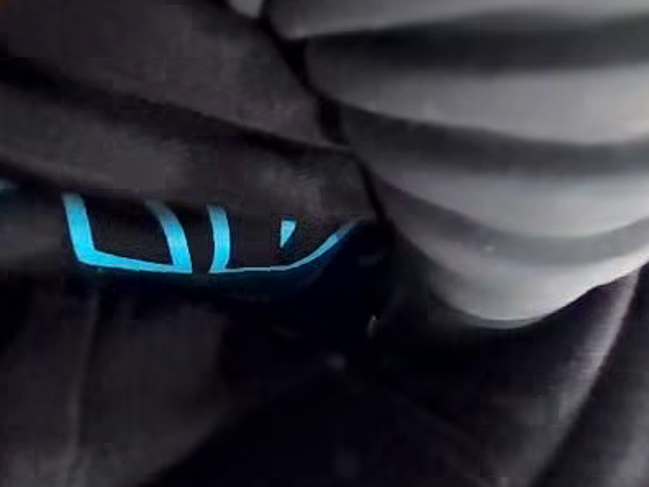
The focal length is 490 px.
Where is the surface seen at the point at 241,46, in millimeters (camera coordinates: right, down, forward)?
(-12, -29, 74)

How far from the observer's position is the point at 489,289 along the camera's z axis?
0.264 ft

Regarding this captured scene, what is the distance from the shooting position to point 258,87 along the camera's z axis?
0.247ft

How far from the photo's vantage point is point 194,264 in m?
0.08

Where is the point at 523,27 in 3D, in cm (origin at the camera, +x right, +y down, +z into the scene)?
(1.9, -2.1, 5.1)

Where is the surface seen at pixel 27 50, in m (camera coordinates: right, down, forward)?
(-0.045, -0.029, 0.072)

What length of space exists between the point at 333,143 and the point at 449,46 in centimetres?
2.9

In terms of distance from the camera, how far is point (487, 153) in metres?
0.06

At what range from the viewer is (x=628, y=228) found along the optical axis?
0.07 metres

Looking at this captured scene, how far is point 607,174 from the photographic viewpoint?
0.198 ft

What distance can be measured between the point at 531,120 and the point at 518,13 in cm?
1.1

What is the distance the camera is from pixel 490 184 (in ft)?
0.21

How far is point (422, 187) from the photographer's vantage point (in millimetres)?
70

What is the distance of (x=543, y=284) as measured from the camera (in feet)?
0.26

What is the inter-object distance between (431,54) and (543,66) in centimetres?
1.1
